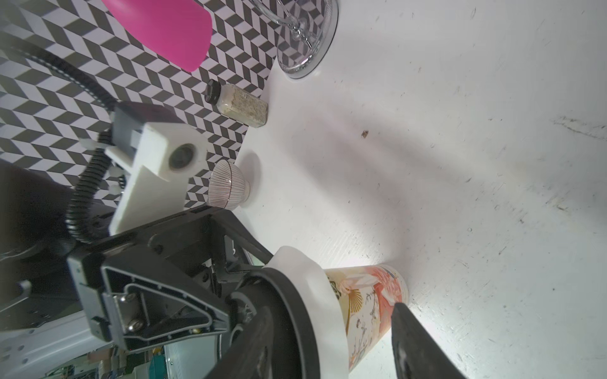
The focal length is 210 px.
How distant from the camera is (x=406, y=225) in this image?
0.250 metres

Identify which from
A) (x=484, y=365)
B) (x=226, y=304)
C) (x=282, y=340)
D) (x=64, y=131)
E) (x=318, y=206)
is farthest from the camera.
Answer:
(x=64, y=131)

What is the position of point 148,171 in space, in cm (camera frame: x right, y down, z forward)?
(-10.7, -1.5, 13.6)

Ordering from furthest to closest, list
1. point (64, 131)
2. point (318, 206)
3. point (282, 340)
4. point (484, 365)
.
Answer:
1. point (64, 131)
2. point (318, 206)
3. point (484, 365)
4. point (282, 340)

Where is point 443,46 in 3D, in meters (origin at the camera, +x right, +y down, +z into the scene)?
(0.149, -0.166, 0.251)

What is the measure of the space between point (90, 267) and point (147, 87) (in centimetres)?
40.9

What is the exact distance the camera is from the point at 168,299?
5.40 inches

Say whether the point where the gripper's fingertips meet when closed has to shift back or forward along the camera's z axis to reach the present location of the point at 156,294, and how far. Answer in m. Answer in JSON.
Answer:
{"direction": "forward", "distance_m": 0.039}

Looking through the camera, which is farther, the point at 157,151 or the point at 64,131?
the point at 64,131

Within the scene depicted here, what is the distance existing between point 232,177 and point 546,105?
1.475 ft

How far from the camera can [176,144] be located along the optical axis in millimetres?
128

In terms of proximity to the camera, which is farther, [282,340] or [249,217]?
[249,217]

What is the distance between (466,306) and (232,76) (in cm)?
54.0

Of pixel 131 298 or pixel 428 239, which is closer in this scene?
pixel 131 298

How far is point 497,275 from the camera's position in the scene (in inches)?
7.58

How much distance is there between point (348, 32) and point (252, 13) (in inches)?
8.37

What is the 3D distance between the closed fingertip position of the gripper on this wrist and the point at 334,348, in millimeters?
25

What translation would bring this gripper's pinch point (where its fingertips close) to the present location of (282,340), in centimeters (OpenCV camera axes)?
(-1.7, 1.6, 1.0)

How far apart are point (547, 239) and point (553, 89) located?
0.122m

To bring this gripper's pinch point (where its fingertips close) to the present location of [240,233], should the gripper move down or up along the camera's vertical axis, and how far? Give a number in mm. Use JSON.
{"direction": "up", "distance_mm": 21}

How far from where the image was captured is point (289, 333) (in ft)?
0.352

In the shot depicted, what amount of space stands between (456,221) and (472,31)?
0.643 feet

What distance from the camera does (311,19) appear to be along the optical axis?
1.249 ft

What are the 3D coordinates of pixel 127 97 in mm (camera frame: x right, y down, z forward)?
(-357, -175, 401)

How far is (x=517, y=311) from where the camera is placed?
18.1cm

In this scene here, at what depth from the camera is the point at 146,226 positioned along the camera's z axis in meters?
0.156

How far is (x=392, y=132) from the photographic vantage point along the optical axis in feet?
0.906
